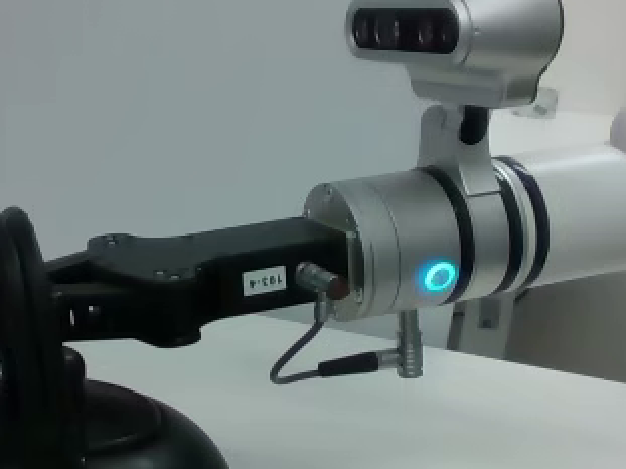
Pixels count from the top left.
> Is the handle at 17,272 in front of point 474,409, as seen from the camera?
Yep.
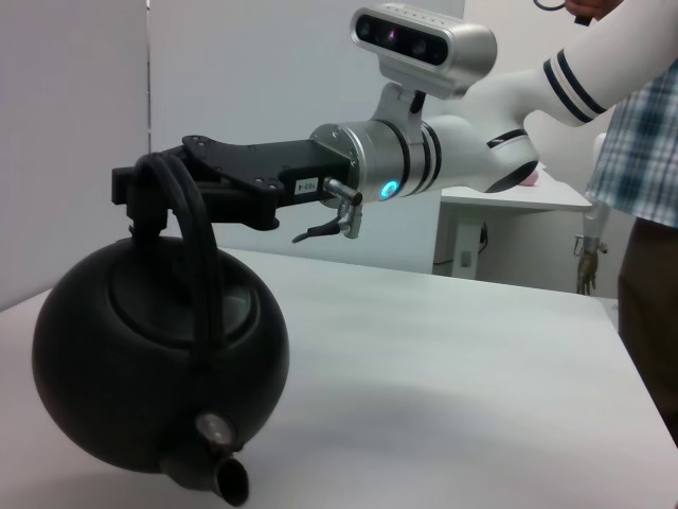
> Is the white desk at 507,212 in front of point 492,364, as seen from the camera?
Nope.
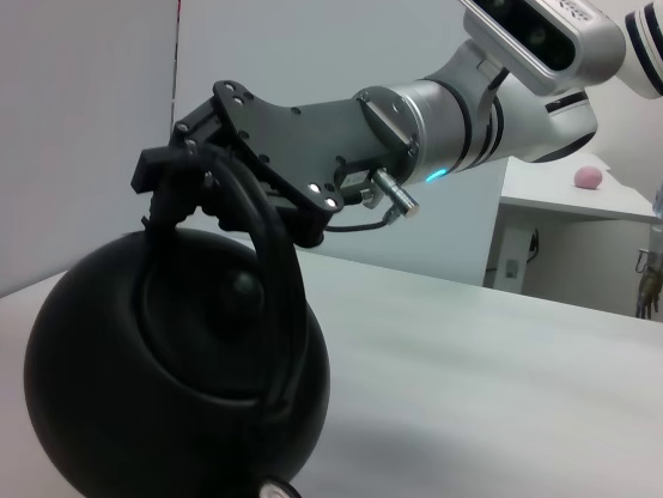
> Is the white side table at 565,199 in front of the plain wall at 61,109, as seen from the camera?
Nope.
